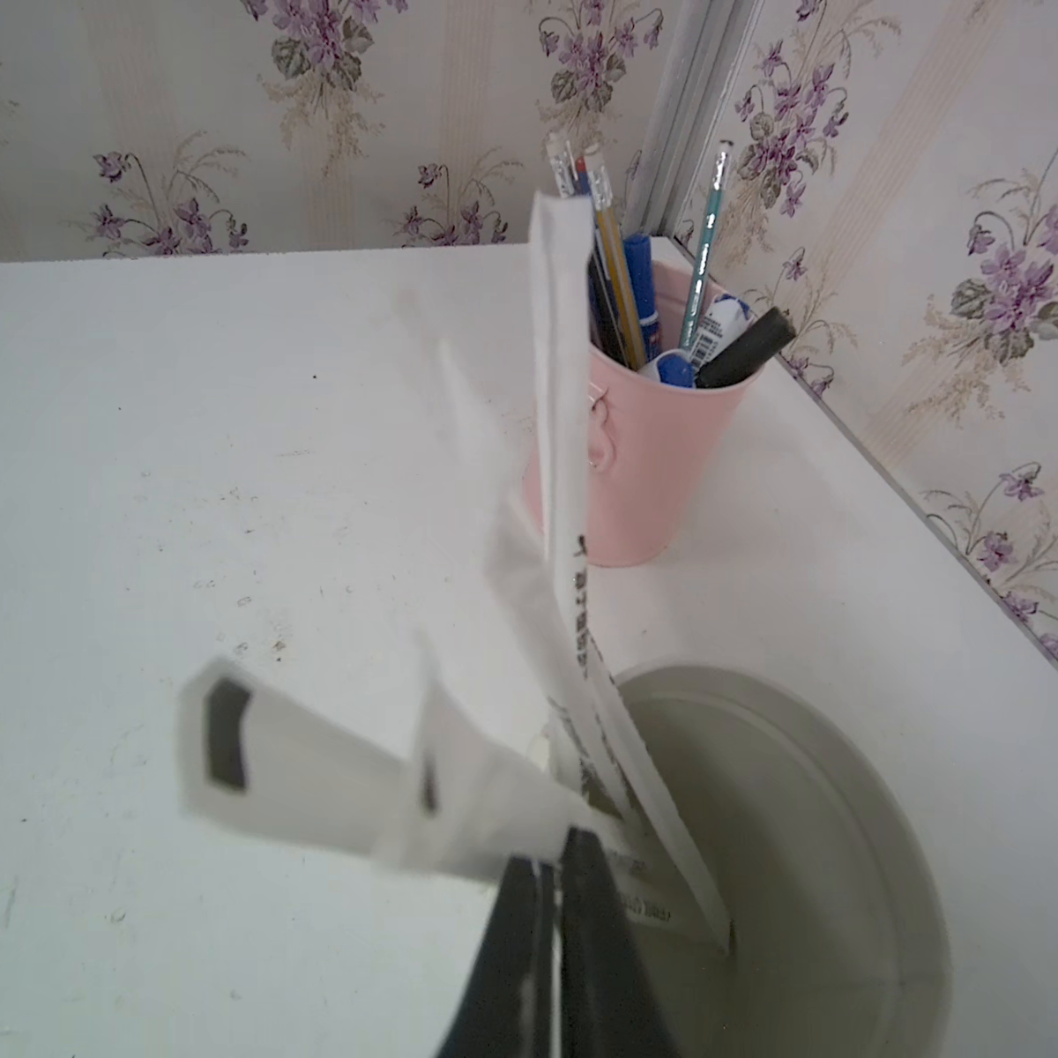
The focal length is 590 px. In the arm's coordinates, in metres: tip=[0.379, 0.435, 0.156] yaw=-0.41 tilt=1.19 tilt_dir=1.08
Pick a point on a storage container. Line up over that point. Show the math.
Storage container: at (838, 777)
Where the gripper would land: (460, 979)
Error right in the image ≈ 0.088 m
Error up in the image ≈ 0.034 m
Image right, in the arm's axes = (cos(yaw), sin(yaw)) = (cos(-0.41), sin(-0.41)) = (0.917, -0.399)
Image up, in the arm's axes = (-sin(yaw), cos(yaw)) = (0.399, 0.917)
Move = error right · image right + error up · image up = 0.088 · (0.917, -0.399) + 0.034 · (0.399, 0.917) = (0.094, -0.004) m
New position = tip + move = (0.379, 0.435) + (0.094, -0.004) = (0.473, 0.431) m
Distance to move = √(0.094² + (-0.004)²) = 0.094 m
Lined up to begin with (within 0.02 m)? 0.094 ≥ 0.02, so no
